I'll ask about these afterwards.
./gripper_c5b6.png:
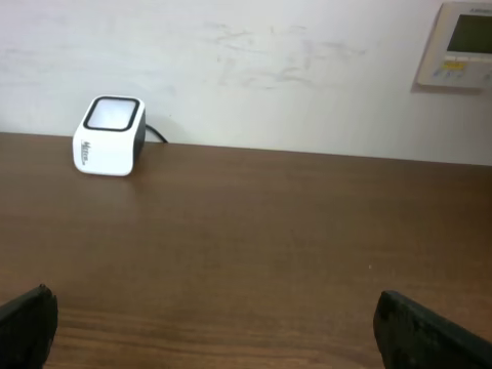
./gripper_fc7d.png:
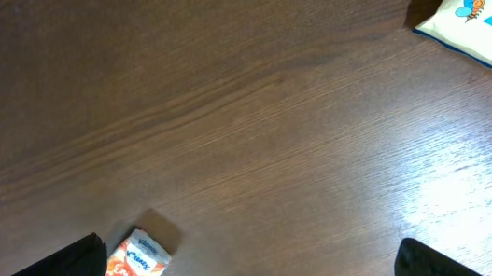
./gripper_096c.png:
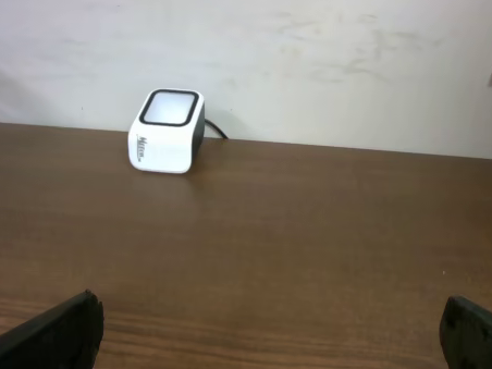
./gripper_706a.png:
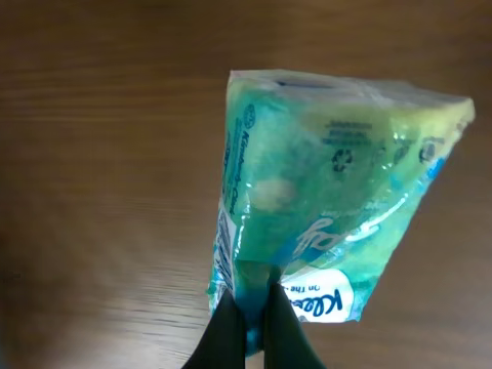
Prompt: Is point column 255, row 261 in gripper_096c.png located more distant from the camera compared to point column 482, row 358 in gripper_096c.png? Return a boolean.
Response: true

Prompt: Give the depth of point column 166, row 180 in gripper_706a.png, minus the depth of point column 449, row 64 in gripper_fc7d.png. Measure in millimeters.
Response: -56 mm

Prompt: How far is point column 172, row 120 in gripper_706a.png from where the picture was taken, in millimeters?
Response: 204 mm

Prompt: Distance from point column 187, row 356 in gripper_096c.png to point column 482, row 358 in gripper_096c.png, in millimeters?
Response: 234 mm

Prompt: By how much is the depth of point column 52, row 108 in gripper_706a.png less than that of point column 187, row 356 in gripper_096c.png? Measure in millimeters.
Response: 35 mm

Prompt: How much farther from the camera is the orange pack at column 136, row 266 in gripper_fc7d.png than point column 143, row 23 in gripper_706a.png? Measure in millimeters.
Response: 143 mm

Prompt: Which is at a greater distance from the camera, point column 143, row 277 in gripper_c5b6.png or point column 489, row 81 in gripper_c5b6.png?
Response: point column 489, row 81 in gripper_c5b6.png

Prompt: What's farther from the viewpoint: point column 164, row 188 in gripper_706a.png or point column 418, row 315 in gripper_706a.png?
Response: point column 164, row 188 in gripper_706a.png

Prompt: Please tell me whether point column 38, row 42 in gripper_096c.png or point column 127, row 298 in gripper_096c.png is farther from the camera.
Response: point column 38, row 42 in gripper_096c.png

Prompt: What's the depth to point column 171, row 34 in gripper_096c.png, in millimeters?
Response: 566 mm

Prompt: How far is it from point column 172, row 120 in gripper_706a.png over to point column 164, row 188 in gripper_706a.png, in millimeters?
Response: 46 mm

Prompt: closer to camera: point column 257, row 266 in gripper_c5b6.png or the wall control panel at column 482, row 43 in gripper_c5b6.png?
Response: point column 257, row 266 in gripper_c5b6.png

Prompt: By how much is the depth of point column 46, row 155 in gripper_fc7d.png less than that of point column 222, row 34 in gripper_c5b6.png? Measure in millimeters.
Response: 208 mm

